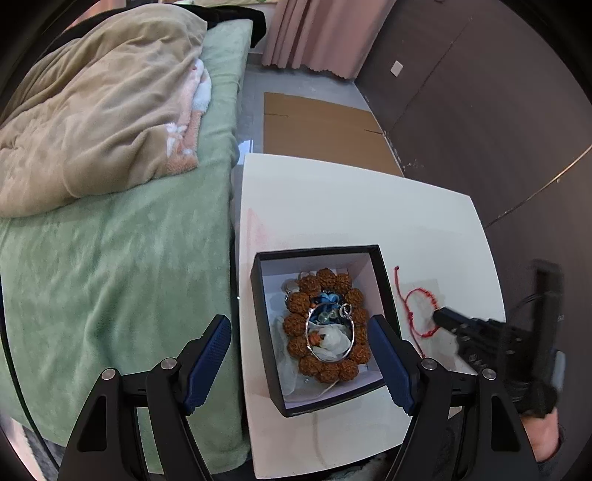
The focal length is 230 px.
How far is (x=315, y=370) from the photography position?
160 mm

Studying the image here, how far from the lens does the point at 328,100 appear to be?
44.52 inches

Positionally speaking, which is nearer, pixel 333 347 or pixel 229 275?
pixel 333 347

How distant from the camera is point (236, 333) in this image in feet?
0.66

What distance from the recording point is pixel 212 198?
23.7cm

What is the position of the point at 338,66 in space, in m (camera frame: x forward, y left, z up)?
(1.151, -0.283, 1.326)

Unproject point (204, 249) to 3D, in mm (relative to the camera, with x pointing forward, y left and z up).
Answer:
(214, 93, 8)

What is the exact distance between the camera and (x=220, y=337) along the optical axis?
3.97 inches

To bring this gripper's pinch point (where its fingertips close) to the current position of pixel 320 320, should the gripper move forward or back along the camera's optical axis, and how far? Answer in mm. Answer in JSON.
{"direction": "forward", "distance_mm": 54}

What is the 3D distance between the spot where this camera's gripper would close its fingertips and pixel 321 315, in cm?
6.0

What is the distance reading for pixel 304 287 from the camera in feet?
0.61

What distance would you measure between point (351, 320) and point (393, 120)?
127.4 centimetres

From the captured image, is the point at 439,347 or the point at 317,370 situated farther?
the point at 439,347

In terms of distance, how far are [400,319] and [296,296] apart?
136mm

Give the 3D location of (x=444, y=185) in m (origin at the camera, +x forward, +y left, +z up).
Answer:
(0.774, -0.611, 0.299)

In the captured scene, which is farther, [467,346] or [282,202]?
[282,202]

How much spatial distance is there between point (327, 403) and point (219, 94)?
46.8 cm

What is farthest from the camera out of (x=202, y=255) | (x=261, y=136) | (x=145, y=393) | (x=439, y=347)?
(x=261, y=136)

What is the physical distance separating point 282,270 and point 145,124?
242 millimetres

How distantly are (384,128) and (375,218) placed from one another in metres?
1.17

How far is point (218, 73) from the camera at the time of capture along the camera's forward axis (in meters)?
0.35

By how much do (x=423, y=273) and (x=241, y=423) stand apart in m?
0.27

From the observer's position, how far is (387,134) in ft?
3.59

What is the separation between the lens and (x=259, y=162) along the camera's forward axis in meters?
0.26

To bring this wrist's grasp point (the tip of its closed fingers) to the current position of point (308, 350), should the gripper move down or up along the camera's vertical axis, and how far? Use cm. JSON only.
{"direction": "down", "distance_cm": 3.6}

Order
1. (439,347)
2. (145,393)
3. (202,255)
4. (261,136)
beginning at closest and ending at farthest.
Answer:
1. (145,393)
2. (202,255)
3. (439,347)
4. (261,136)

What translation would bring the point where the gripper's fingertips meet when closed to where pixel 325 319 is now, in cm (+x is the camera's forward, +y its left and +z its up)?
(5.4, -2.3, -1.7)
